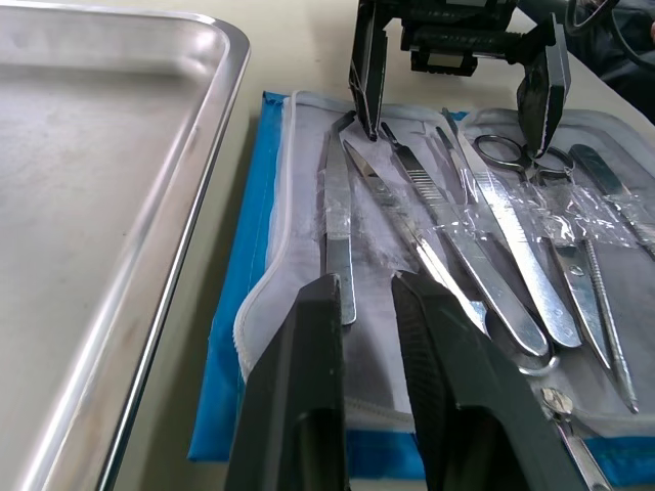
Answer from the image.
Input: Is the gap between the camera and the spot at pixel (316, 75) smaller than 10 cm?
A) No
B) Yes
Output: A) No
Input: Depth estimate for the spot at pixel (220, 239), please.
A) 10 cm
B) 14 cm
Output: B) 14 cm
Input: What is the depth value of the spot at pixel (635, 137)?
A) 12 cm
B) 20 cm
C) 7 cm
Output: B) 20 cm
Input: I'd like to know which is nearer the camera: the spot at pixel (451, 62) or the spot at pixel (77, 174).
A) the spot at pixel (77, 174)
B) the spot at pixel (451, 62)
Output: A) the spot at pixel (77, 174)
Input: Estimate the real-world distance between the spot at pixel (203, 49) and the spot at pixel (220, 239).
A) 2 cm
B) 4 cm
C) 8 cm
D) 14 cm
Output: D) 14 cm
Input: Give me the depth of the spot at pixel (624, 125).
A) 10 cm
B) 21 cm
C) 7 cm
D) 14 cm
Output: B) 21 cm
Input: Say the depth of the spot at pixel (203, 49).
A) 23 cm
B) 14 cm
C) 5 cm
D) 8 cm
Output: A) 23 cm
